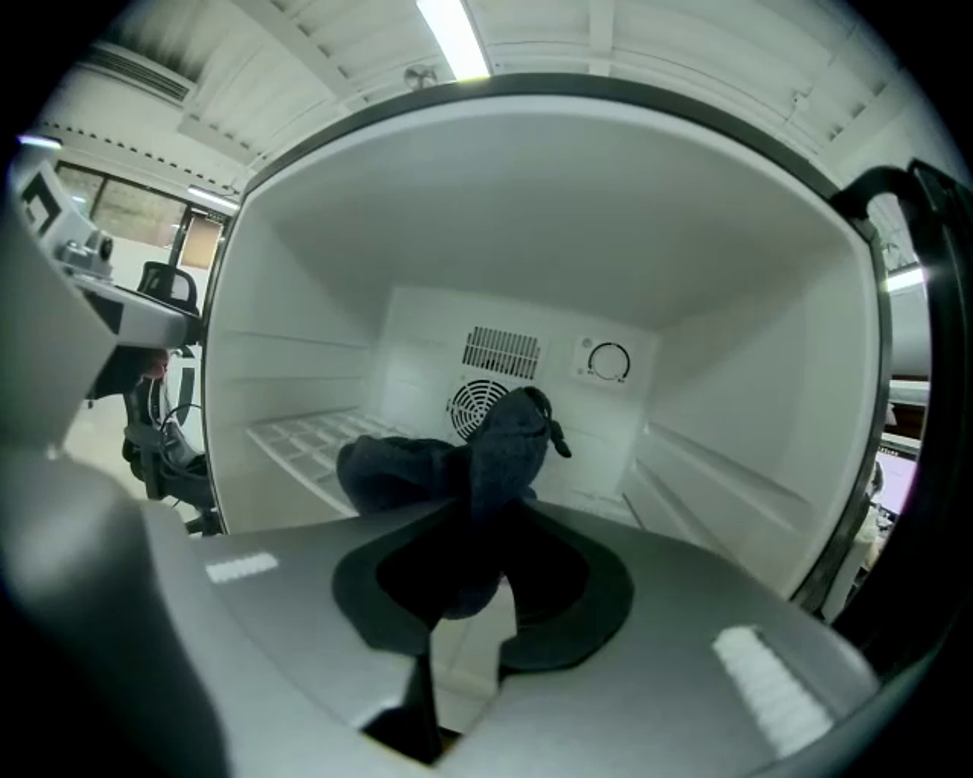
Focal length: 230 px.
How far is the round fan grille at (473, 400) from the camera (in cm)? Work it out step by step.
Actual size ≈ 7.1 cm
Opposite edges: (453, 424), (491, 380)
Size in pixels = √((491 − 453)² + (424 − 380)²) = 58 px
Distance = focal length × actual size ÷ size in pixels = 230 × 7.1 ÷ 58 = 28.2 cm
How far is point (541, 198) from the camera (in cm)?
9.0
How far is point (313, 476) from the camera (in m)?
0.135
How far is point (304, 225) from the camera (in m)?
0.138
